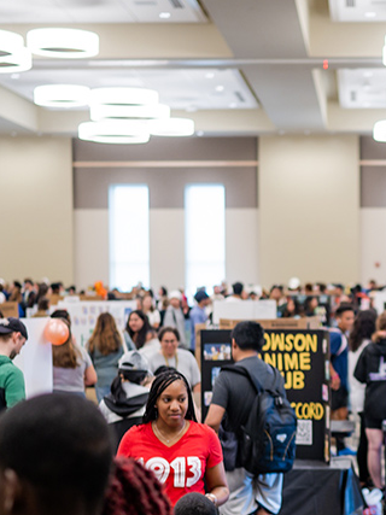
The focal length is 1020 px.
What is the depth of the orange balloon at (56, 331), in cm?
683.2
